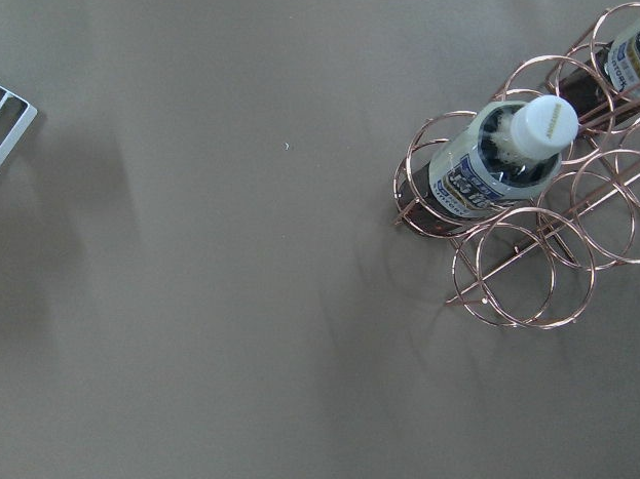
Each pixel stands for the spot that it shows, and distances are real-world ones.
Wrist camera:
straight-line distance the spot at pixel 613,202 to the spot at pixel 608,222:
0.021 m
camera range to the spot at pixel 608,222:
0.465 m
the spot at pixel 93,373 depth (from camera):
0.429 m
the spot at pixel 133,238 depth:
0.450 m
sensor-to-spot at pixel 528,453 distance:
0.428 m
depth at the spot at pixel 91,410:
0.424 m
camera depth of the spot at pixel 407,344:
0.441 m
